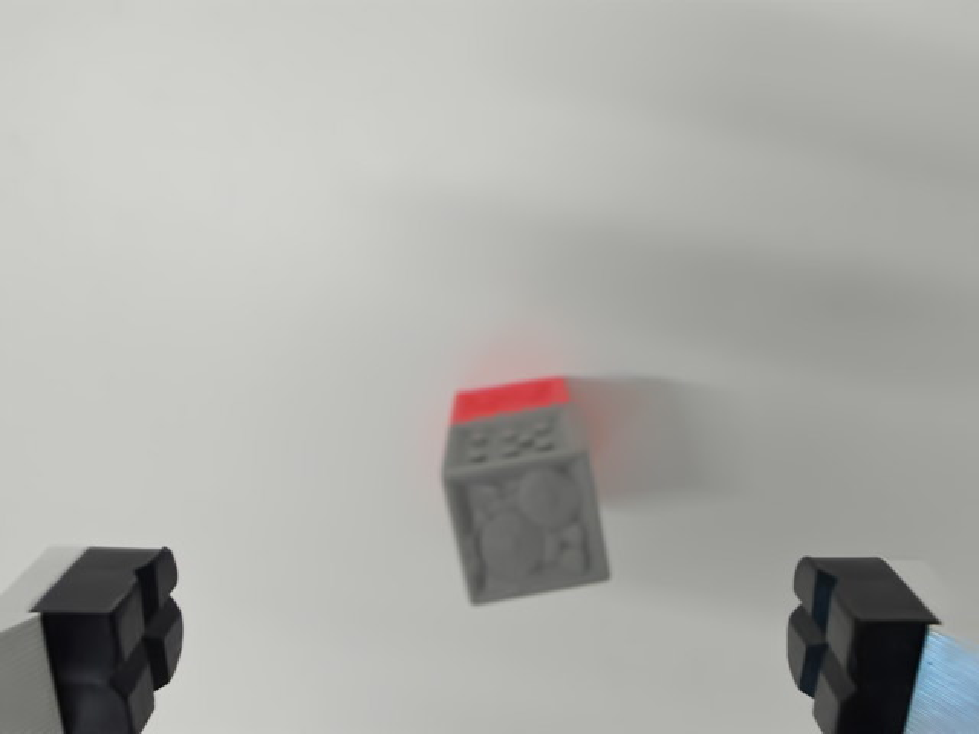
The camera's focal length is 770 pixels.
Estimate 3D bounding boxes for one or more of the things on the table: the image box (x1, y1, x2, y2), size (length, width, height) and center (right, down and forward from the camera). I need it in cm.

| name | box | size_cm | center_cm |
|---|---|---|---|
| gray and red block | [444, 378, 609, 604] | [5.4, 5.2, 10.4] | [1.4, 4.4, 32.8] |

